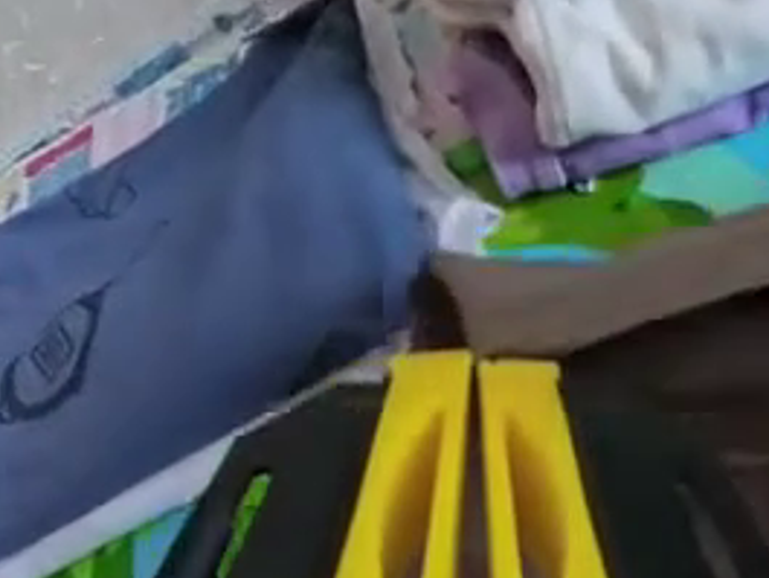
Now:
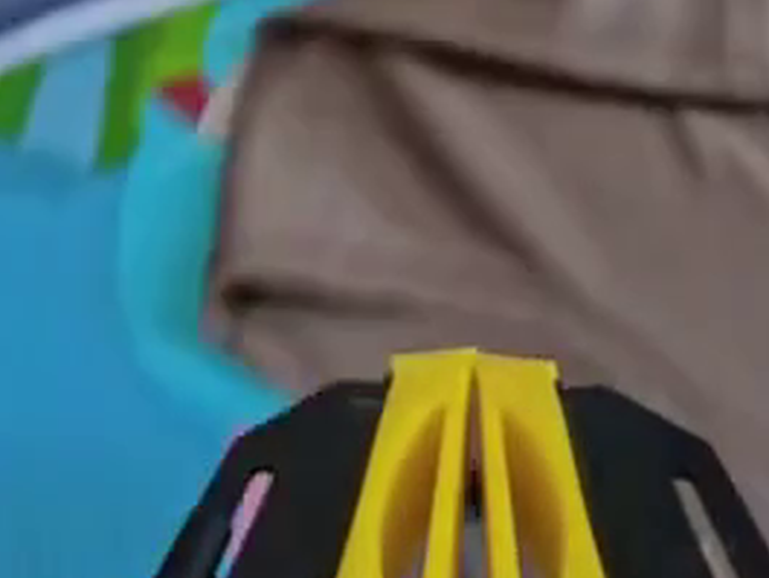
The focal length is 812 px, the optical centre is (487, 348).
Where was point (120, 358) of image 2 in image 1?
out of view
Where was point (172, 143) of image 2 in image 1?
out of view
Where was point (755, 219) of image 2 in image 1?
out of view
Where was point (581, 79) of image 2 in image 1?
out of view
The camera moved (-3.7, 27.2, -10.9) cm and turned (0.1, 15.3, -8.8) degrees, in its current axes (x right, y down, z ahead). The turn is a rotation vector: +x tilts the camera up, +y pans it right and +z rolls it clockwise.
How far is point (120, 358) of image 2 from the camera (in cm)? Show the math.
Same point in image 1: out of view, so can't triangulate
Estimated depth ≈ 35.5 cm
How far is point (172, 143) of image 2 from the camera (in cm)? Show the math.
Same point in image 1: out of view, so can't triangulate
Estimated depth ≈ 43.8 cm
